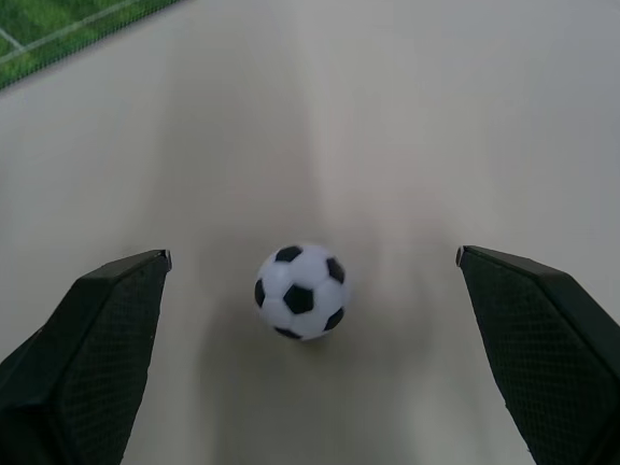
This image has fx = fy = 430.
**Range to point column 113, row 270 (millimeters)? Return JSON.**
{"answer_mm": 78}

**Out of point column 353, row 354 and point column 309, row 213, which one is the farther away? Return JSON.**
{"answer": "point column 309, row 213"}

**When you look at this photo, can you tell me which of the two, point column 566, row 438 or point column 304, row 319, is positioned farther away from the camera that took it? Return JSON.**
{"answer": "point column 304, row 319"}

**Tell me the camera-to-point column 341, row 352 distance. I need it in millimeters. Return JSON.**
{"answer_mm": 109}

